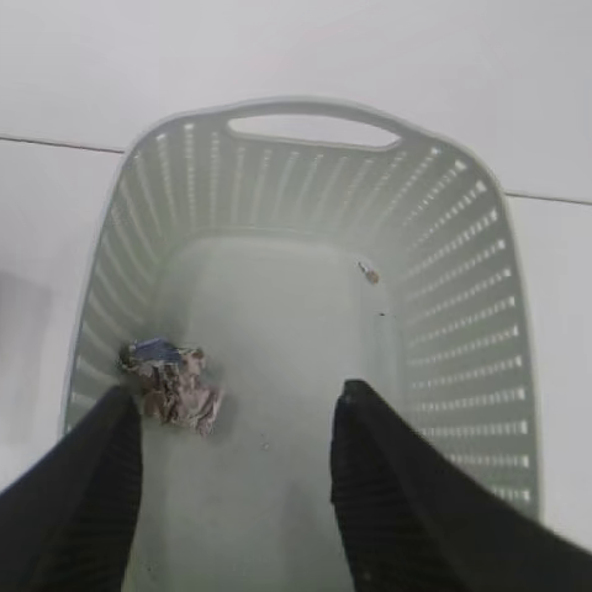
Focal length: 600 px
### How far is the green basket at <459, 358> from the end effector fingertips (centimetres)? Roughly is fine.
It's 16 centimeters.

